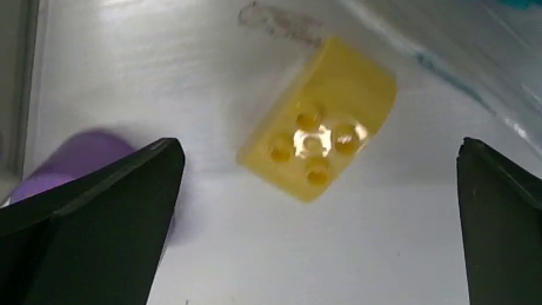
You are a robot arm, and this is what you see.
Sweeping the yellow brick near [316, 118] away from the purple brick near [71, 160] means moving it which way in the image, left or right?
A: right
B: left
A
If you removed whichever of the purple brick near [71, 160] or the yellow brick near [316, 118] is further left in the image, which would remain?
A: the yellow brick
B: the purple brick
A
